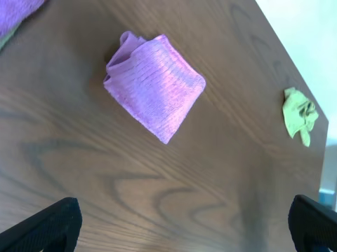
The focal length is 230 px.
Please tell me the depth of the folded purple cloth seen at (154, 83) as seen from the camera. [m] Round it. 0.33 metres
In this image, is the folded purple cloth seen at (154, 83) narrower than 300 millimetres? yes
